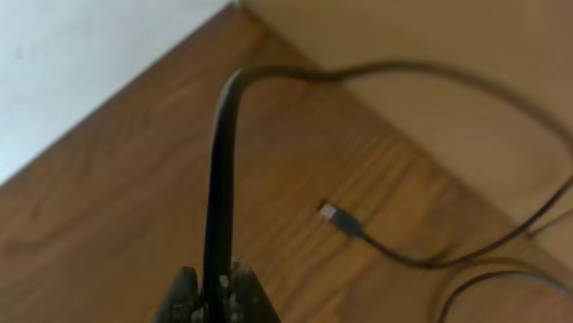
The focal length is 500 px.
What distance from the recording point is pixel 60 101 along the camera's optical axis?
51.7cm

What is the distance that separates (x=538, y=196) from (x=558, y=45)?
17.1 cm

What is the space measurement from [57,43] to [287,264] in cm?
31.4

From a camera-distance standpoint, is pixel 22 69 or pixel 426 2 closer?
pixel 426 2

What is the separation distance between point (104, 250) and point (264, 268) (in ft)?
0.550

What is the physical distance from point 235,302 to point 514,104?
13.79 inches

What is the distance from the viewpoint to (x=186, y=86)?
57.6cm

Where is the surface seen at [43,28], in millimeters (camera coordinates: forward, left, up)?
(438, 231, 127)

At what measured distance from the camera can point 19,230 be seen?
1.688 feet

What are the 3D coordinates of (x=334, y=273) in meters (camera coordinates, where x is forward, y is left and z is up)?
(0.487, -0.043, -0.104)

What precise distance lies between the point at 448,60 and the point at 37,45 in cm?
36.4

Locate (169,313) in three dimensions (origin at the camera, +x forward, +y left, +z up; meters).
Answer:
(0.074, 0.018, -0.023)

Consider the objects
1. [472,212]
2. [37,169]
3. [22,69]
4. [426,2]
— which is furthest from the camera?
[37,169]

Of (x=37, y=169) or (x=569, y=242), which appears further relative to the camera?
(x=37, y=169)

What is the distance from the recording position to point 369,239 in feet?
1.629

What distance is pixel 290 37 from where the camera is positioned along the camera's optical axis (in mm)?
577

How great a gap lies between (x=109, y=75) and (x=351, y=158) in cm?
28.5

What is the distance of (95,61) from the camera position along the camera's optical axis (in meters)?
0.518

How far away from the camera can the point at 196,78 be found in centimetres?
57.9

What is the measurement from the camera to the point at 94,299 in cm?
48.4

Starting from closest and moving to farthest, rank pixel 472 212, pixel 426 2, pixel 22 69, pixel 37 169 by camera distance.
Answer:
pixel 426 2
pixel 22 69
pixel 472 212
pixel 37 169

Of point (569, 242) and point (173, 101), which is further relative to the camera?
point (173, 101)

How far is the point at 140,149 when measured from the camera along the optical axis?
54.6cm
